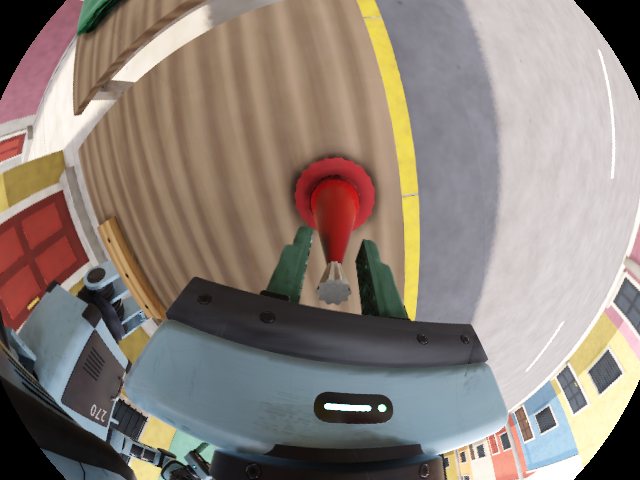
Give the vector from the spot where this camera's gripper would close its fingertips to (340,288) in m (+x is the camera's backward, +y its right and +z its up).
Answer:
(0.054, -0.001, -0.019)

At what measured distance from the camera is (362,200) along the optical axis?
9.91 inches

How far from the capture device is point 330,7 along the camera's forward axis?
147 millimetres

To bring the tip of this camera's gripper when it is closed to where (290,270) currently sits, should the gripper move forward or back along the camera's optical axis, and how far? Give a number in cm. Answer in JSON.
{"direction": "back", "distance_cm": 5.4}

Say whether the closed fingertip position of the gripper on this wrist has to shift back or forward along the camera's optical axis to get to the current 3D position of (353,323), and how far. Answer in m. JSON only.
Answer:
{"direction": "back", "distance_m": 0.091}

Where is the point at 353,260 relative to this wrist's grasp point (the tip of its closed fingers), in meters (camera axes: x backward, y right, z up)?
(-0.152, 0.038, -0.026)

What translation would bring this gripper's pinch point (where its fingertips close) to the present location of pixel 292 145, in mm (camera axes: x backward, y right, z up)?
(-86, -45, 119)

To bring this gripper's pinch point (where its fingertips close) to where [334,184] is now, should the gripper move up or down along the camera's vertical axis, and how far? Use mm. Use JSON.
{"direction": "up", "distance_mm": 60}

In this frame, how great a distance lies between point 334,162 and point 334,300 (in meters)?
0.18

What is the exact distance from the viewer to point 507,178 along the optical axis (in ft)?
2.98

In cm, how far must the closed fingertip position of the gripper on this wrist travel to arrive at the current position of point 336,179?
9.8

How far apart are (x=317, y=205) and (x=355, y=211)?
36mm

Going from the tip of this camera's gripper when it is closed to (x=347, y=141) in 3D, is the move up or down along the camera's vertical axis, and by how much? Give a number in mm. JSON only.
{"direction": "up", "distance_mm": 122}

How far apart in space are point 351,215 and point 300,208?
0.10 meters

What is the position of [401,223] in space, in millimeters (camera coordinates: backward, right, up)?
(-273, 112, 23)

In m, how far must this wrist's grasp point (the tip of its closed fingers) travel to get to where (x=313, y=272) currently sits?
0.17

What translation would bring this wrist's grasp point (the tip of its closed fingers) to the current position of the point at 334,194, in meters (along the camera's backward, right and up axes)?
(-0.037, 0.002, 0.045)

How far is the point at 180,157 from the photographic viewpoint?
0.25 metres

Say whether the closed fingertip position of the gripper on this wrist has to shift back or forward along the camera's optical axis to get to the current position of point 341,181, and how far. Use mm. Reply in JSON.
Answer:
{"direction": "forward", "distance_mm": 66}

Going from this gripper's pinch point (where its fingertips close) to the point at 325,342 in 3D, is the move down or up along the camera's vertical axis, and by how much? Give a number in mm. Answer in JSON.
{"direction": "down", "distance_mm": 25}
